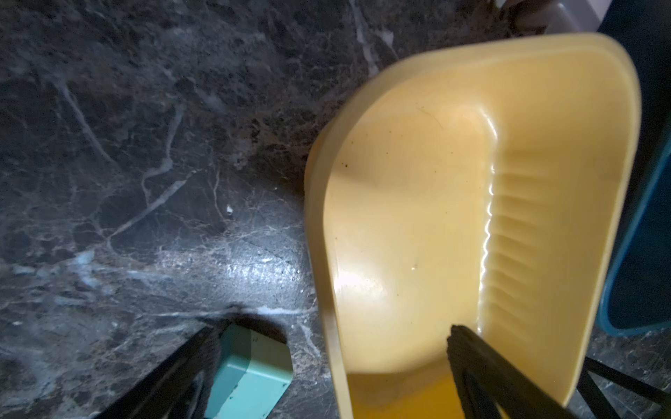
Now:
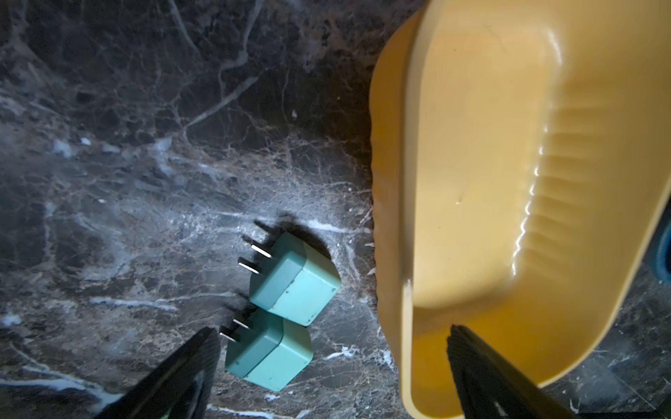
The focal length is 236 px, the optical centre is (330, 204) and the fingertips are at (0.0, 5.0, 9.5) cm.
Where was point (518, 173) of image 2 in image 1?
[472, 233]
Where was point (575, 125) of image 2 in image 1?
[519, 190]
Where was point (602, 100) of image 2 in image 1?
[538, 170]
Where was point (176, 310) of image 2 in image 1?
out of view
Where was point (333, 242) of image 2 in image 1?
[287, 325]
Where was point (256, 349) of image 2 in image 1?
out of view
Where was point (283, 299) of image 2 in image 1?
[228, 405]
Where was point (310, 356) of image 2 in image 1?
out of view
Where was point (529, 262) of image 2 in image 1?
[494, 316]
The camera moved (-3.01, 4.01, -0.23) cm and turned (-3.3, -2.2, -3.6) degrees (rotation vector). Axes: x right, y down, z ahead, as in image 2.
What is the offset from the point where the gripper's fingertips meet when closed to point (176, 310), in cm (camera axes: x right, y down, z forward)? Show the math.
Same point in image 1: out of view, so can't triangulate
Depth by eye ≈ 15.7 cm
Right of the camera ≈ -10.3 cm
Down from the camera ≈ 6.6 cm
Offset = (right, down, depth) − fingertips = (-10.3, 6.6, 15.7) − (0.0, 5.0, 9.5) = (-10.3, 1.6, 6.2) cm
Between the fingers? no
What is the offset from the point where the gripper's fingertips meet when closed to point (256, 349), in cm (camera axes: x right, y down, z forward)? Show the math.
Same point in image 1: out of view, so can't triangulate
Depth by eye ≈ 15.0 cm
Right of the camera ≈ -4.7 cm
Down from the camera ≈ 8.7 cm
Offset = (right, down, depth) − fingertips = (-4.7, 8.7, 15.0) − (0.0, 5.0, 9.5) = (-4.7, 3.7, 5.5) cm
Between the fingers? no
